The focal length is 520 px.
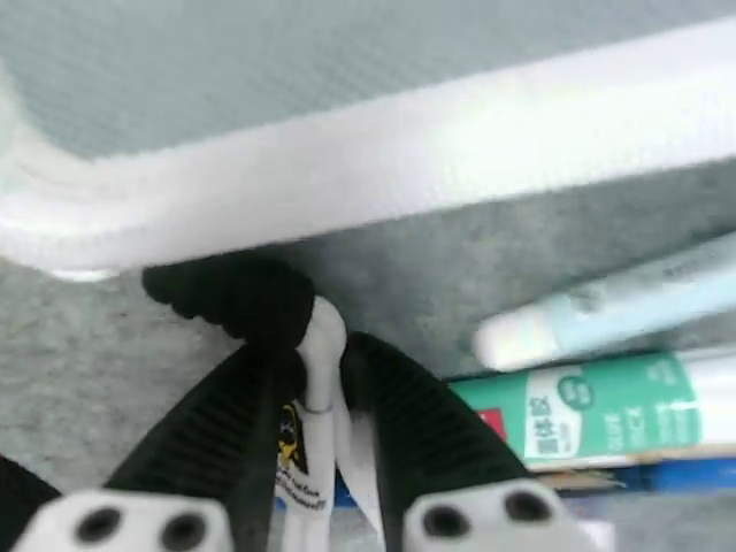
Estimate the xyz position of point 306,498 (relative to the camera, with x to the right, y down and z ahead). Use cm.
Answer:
(-1.4, 5.7, 13.1)

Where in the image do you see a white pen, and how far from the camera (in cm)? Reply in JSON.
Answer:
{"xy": [313, 401], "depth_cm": 12.0}

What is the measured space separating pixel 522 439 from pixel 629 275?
47 millimetres

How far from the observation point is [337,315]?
0.378ft

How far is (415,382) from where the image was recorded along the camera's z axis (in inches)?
4.24

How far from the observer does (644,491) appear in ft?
0.44

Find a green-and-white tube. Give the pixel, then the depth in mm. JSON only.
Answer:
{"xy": [585, 414], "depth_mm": 118}

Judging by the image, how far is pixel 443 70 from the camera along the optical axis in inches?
3.30

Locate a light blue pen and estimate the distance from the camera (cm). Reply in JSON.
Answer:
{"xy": [610, 306], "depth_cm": 9.9}

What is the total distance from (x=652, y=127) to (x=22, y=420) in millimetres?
167

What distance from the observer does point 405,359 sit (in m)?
0.12

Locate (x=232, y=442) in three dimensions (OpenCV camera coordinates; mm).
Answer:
(-22, 29, 90)

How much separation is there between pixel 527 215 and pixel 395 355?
0.04m

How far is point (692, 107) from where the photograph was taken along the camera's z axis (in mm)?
82

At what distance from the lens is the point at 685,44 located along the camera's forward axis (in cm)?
7.9

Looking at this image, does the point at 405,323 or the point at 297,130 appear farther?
the point at 405,323

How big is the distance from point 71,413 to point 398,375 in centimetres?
9.4

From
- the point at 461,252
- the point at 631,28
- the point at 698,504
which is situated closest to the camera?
the point at 631,28

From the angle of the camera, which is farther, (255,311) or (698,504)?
(698,504)

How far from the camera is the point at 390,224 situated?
0.328 feet
